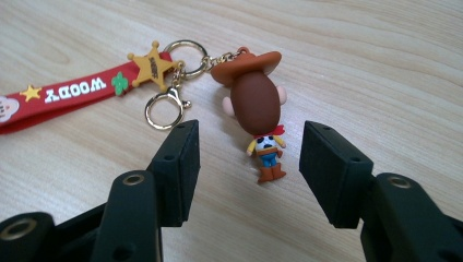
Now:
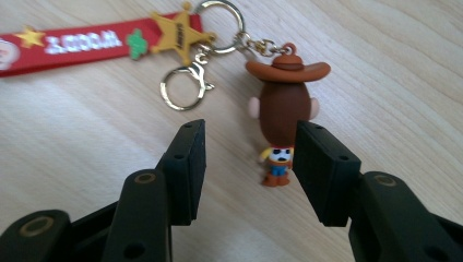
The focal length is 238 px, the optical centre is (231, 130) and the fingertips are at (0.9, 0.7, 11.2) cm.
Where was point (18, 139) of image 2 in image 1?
[13, 187]
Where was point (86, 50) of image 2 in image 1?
[77, 95]
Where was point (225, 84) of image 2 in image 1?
[201, 100]
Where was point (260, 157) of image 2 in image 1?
[247, 151]
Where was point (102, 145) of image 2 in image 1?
[94, 177]
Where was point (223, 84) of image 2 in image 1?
[199, 101]
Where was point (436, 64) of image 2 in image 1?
[380, 48]
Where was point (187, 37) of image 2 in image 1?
[159, 67]
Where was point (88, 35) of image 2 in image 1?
[78, 84]
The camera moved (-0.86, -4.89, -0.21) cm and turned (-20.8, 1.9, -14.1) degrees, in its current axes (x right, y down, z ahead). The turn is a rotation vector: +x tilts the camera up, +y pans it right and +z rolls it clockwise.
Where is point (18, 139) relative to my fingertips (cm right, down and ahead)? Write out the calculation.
Same point in image 1: (13, 187)
Lens distortion: small
With the camera's turn undone = (13, 187) rotated by (20.8, -1.9, 14.1) degrees = (-4, 42)
Shift in y = 42 - 139 = -97 px
Pixels from centre = 42 - 130 = -88 px
Depth = (focal length × move down - pixels from centre × move ahead) / shift = (238 × (-4.89) - (-88) × (-0.21)) / (-97) = (-1163.82 - 18.48) / (-97) = -1182.3 / (-97) = 12.2 cm
Right of the camera = (x - centre x) × depth / focal length = (18 - 231) × 12.2 / 238 = -10.9 cm
Down from the camera = (y - centre y) × depth / focal length = (139 - 130) × 12.2 / 238 = 0.5 cm
From the fingertips = (right, down, depth) - fingertips = (-10.9, 0.5, 12.2) - (0.9, 0.7, 11.2) = (-11.8, -0.2, 1.0) cm
Between the fingers? no
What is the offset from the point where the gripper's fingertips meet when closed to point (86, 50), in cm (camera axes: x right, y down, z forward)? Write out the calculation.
Same point in image 1: (77, 95)
Lens distortion: small
With the camera's turn undone = (77, 95) rotated by (20.8, -1.9, 14.1) degrees = (66, -52)
Shift in y = -52 - 50 = -102 px
Pixels from centre = -52 - 130 = -182 px
Depth = (focal length × move down - pixels from centre × move ahead) / shift = (238 × (-4.89) - (-182) × (-0.21)) / (-102) = (-1163.82 - 38.22) / (-102) = -1202.04 / (-102) = 11.8 cm
Right of the camera = (x - centre x) × depth / focal length = (86 - 231) × 11.8 / 238 = -7.2 cm
Down from the camera = (y - centre y) × depth / focal length = (50 - 130) × 11.8 / 238 = -4.0 cm
From the fingertips = (right, down, depth) - fingertips = (-7.2, -4.0, 11.8) - (0.9, 0.7, 11.2) = (-8.1, -4.7, 0.6) cm
Between the fingers? no
